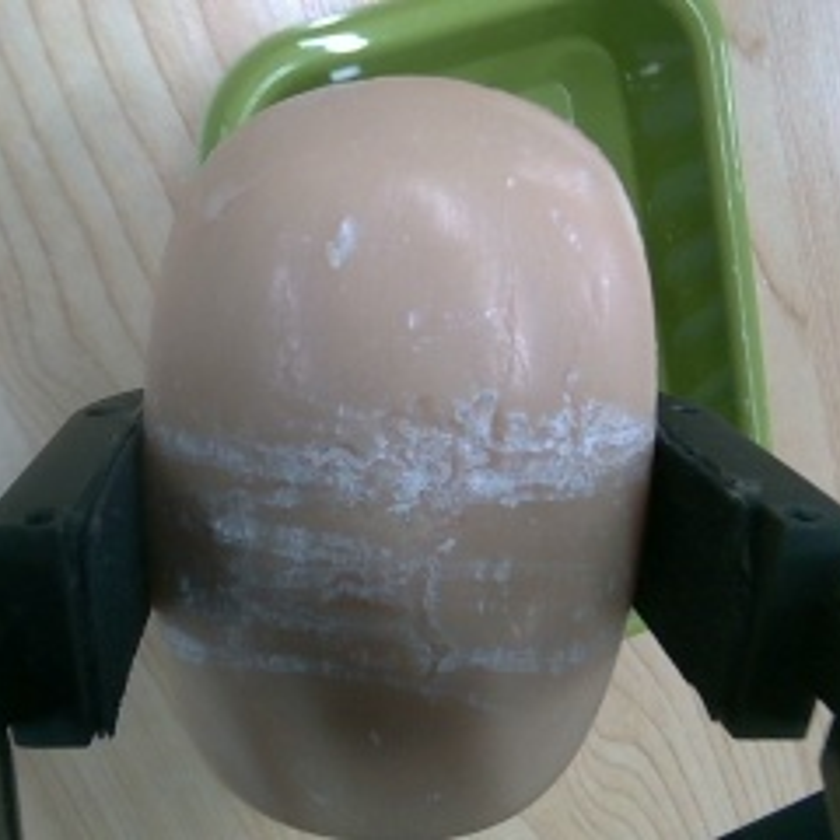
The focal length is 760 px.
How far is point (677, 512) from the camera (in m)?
0.083
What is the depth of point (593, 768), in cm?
21.6
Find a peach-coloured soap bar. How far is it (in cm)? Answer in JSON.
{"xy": [400, 355], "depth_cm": 7.0}
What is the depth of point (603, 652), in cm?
8.5
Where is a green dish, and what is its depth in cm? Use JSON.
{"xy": [617, 61], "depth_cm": 14.5}
